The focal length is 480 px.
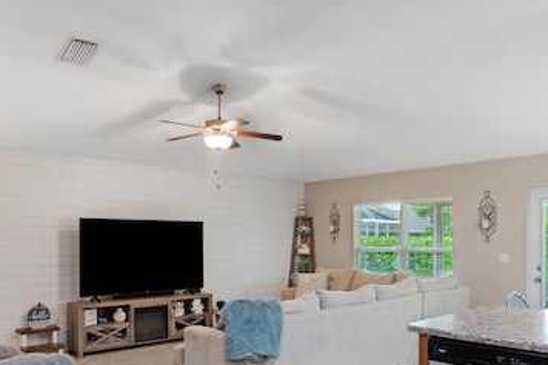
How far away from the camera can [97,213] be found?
6615mm

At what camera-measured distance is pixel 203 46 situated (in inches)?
149

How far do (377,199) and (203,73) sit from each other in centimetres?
404

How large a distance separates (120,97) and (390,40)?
8.93 feet

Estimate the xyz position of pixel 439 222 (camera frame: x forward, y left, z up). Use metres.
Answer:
(6.83, -2.44, -0.58)

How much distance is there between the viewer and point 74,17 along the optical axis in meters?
3.45

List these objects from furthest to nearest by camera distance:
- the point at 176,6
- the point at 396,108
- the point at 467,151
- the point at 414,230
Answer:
the point at 414,230
the point at 467,151
the point at 396,108
the point at 176,6

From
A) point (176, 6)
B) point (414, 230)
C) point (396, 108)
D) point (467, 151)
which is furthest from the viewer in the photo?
point (414, 230)

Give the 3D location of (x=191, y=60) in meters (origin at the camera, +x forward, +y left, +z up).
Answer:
(4.06, 0.62, 0.94)

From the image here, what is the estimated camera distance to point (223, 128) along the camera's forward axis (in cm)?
428

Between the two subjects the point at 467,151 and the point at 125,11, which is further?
the point at 467,151

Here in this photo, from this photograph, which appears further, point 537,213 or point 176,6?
point 537,213

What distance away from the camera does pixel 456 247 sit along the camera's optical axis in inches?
249

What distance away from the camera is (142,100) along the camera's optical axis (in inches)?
199

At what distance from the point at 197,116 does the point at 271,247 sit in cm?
336

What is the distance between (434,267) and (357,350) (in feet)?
10.5

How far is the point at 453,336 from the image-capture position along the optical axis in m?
2.23

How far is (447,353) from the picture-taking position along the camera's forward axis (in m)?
2.27

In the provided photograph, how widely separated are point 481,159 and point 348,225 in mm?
2569

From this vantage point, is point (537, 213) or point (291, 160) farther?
point (291, 160)

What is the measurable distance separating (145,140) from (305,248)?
3.33 metres

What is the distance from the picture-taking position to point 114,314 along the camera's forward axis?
6.18 m

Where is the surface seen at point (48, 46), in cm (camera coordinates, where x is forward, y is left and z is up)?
(395, 162, 97)
